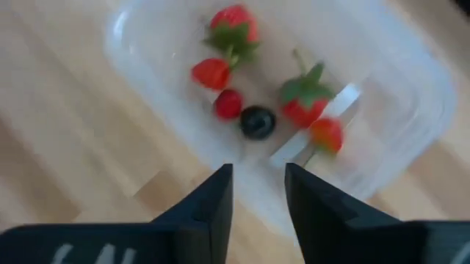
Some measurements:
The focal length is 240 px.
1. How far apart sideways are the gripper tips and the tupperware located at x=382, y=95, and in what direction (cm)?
Close to 9.7 cm to the right.
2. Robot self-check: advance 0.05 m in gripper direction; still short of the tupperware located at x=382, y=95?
yes
